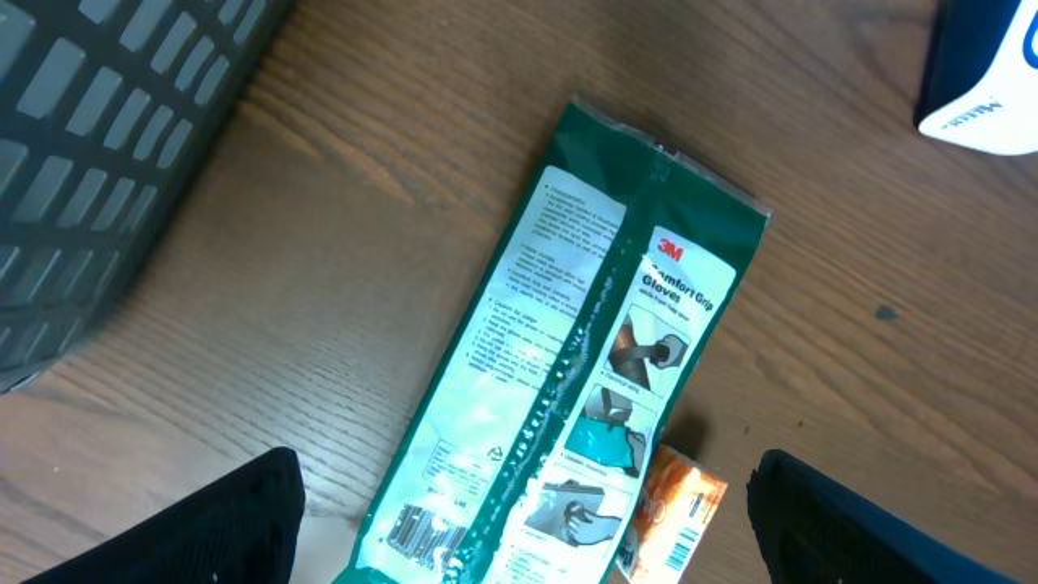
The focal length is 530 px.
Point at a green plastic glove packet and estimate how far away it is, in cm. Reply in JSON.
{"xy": [503, 508], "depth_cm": 28.1}
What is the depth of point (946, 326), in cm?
36.3
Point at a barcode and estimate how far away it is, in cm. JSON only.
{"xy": [427, 537], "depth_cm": 28.0}
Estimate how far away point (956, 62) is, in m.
0.34
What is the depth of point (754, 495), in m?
0.09
